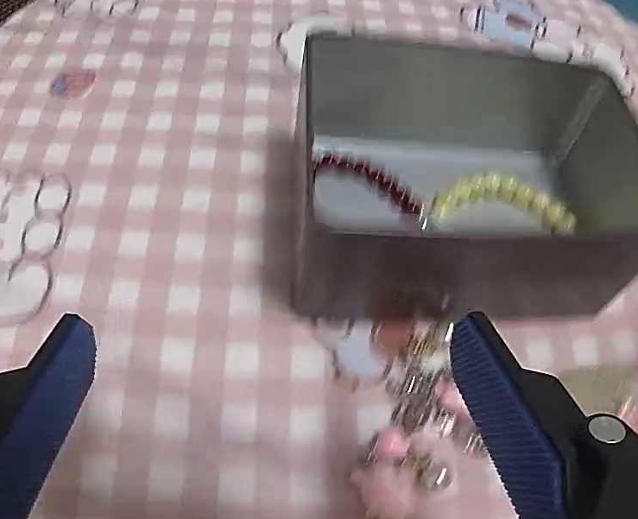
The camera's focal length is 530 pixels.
**Question:** Distance between pixel 82,45 and pixel 189,328 please
Use mm. Reply in plain English.
**Answer:** From pixel 82,45 to pixel 189,328 it is 197 mm.

**Question:** Say how much deeper pixel 129,10 sits than pixel 502,239. Use mm. Reply in plain English.
**Answer:** The depth of pixel 129,10 minus the depth of pixel 502,239 comes out to 141 mm.

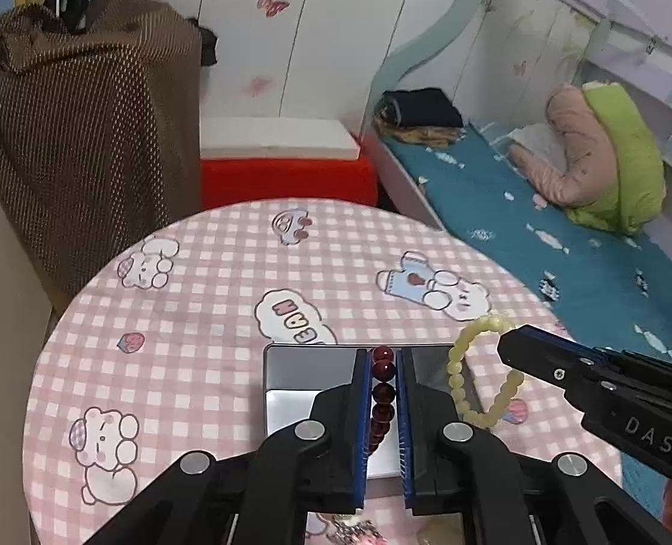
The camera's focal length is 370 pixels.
**Question:** Distance between pixel 92,289 and pixel 634,219 please
Use mm. Reply in plain English.
**Answer:** From pixel 92,289 to pixel 634,219 it is 1677 mm.

**Question:** Say how much deeper pixel 527,23 sits than pixel 602,141. Use mm. Reply in plain English.
**Answer:** The depth of pixel 527,23 minus the depth of pixel 602,141 comes out to 230 mm.

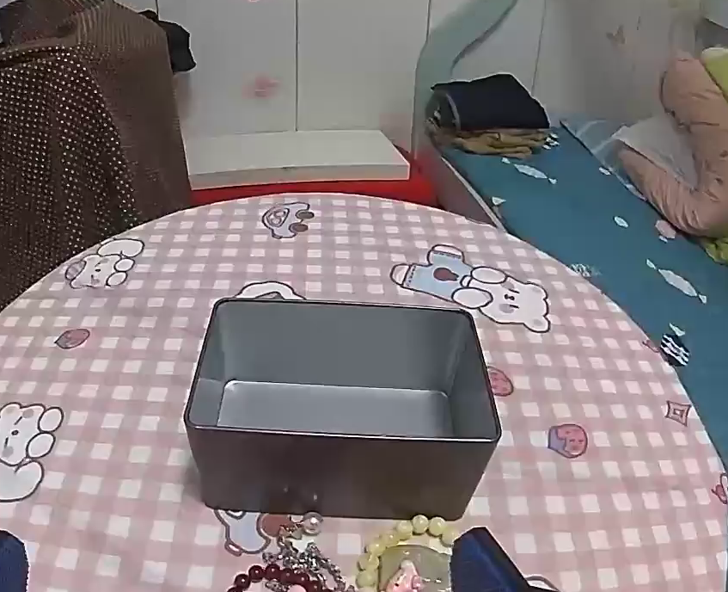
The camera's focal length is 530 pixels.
**Question:** Distance between pixel 346,52 and pixel 620,3 please
Use mm. Reply in plain English.
**Answer:** From pixel 346,52 to pixel 620,3 it is 1031 mm.

**Question:** Say how much deeper pixel 346,52 sits than pixel 27,227. Use mm. Reply in plain English.
**Answer:** The depth of pixel 346,52 minus the depth of pixel 27,227 comes out to 721 mm.

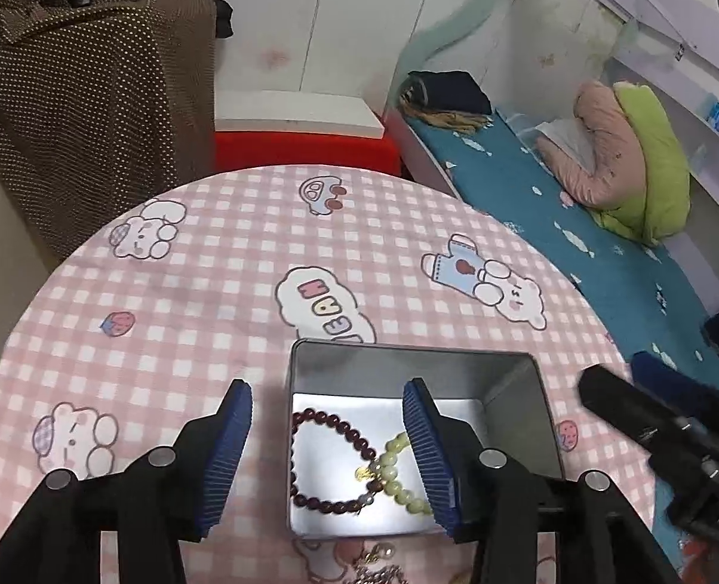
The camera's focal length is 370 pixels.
**Question:** Distance between pixel 189,493 and pixel 437,546 please
Use mm. Reply in plain English.
**Answer:** From pixel 189,493 to pixel 437,546 it is 184 mm.

